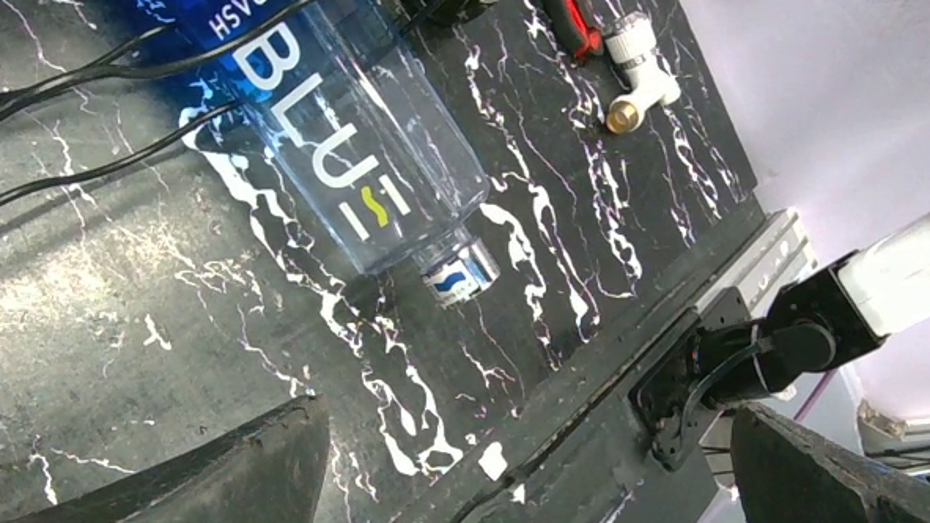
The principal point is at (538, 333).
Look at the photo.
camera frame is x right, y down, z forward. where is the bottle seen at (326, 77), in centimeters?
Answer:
-8.5, -10.3, 27.3
